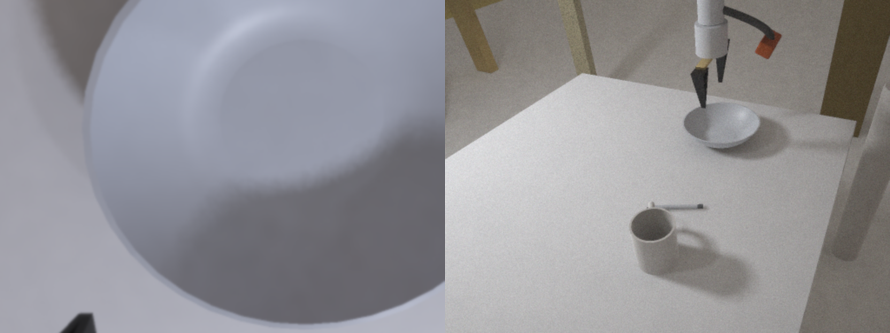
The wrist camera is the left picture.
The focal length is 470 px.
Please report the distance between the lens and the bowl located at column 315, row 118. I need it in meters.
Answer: Around 0.21m
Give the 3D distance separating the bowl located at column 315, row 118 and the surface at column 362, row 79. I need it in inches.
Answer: Around 1in
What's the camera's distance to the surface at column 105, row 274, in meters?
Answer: Around 0.26m
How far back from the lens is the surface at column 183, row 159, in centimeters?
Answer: Around 21cm
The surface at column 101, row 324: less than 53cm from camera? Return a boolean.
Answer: True
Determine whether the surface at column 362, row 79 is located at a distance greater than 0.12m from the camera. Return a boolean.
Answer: True
